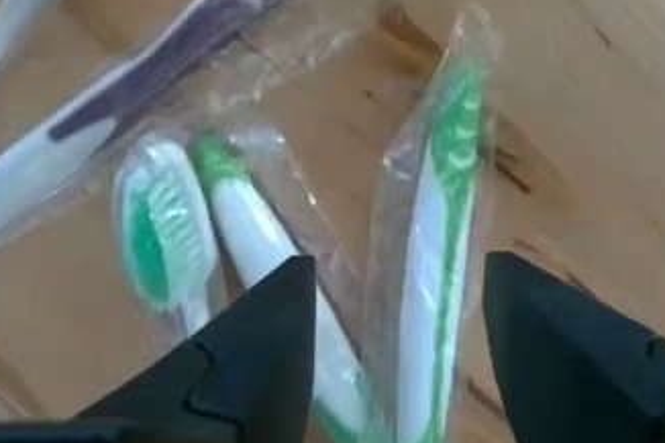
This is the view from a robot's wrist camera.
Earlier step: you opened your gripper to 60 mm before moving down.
What is the distance between the camera and the green toothbrush near (441, 237)? Tell me briefly. Roughly 13.4 cm from the viewpoint.
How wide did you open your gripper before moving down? 60 mm
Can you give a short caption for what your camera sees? Wrapped toothbrushes beneath a dark gripper
Fingertips to the purple-accented toothbrush near (192, 54): how far? Tell me briefly. approx 6.2 cm
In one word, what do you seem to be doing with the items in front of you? Grasping
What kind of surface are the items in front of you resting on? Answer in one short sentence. They are lying on a light brown wooden surface.
